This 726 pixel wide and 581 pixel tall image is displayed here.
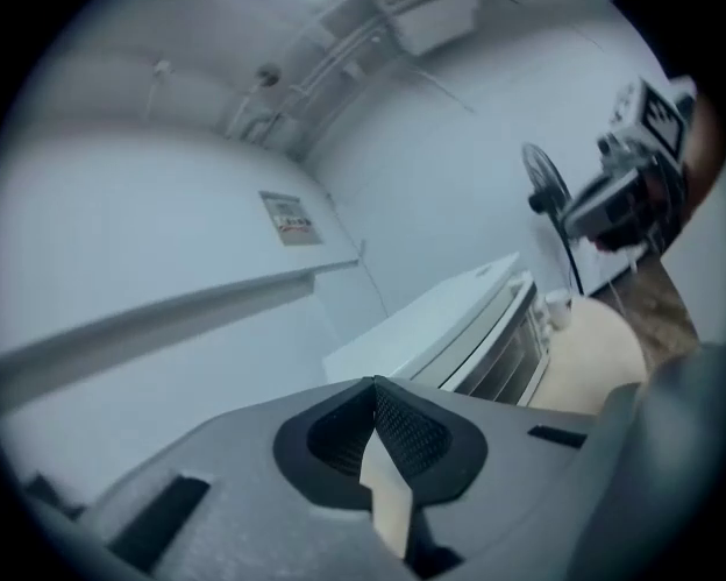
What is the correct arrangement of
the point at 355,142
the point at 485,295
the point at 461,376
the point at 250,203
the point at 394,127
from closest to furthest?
the point at 461,376
the point at 485,295
the point at 250,203
the point at 394,127
the point at 355,142

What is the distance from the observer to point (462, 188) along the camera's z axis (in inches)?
51.82

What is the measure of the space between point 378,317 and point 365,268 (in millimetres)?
565

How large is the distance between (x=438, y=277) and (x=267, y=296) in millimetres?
1454

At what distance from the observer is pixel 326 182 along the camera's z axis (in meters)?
1.90

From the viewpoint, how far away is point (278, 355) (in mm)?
935

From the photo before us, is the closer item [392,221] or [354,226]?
[392,221]

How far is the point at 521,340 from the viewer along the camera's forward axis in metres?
0.28

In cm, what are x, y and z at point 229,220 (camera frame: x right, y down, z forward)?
(-80.2, -41.8, 87.7)

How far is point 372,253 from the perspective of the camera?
1.85 m

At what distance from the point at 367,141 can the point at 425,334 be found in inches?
84.56

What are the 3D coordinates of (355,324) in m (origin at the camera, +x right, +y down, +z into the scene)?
(-0.063, 0.279, 1.436)

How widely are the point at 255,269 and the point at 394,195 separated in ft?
4.70

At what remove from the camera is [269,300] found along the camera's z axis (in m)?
1.04

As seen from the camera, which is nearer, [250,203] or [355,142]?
[250,203]

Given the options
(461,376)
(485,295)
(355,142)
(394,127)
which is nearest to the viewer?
(461,376)

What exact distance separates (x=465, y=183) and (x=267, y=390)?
2.11 metres

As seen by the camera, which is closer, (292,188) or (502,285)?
(502,285)

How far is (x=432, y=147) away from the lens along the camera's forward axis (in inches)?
51.97

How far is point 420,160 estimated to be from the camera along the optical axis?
1408 millimetres

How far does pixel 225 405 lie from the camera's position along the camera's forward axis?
604 millimetres

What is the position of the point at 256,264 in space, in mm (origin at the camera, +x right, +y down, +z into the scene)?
(-606, -145, 914)

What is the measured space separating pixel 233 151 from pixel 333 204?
1.17 metres
